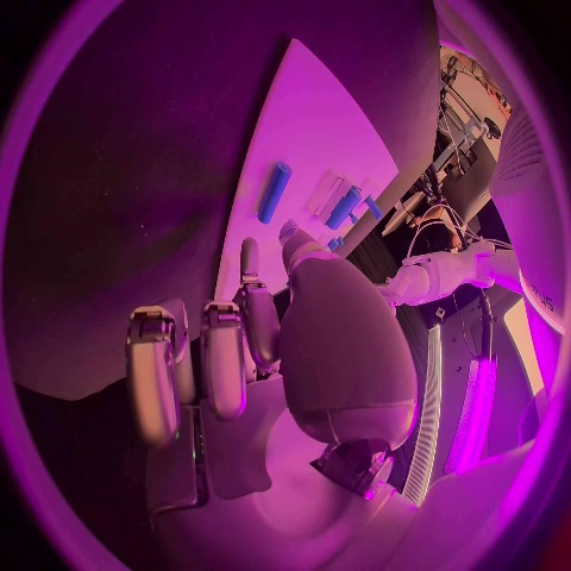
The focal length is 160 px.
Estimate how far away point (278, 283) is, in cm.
39.1
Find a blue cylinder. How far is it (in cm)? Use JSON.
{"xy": [282, 173], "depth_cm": 11.4}
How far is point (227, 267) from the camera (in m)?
0.195
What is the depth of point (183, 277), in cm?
16.3
